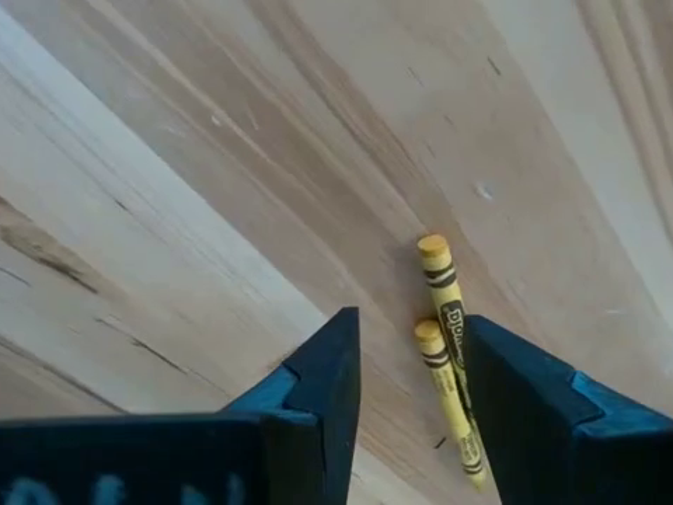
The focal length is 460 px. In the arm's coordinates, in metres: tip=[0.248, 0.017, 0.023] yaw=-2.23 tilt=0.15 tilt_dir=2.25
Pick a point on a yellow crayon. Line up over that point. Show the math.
Yellow crayon: pixel (429, 337)
Where the gripper would land: (418, 266)
Offset right in the image ≈ 0.004 m
Offset up in the image ≈ -0.027 m
Image right, in the arm's axes = (cos(yaw), sin(yaw)) = (cos(-2.23), sin(-2.23)) = (-0.612, -0.790)
Image up, in the arm's axes = (-sin(yaw), cos(yaw)) = (0.790, -0.612)
Move = offset right × image right + offset up × image up = 0.004 × (-0.612, -0.790) + (-0.027) × (0.790, -0.612) = (-0.024, 0.013) m
New position = tip + move = (0.248, 0.017) + (-0.024, 0.013) = (0.224, 0.030) m
Distance to move = √((-0.024)² + 0.013²) = 0.027 m
Lined up to begin with (within 0.02 m)? 0.027 ≥ 0.02, so no
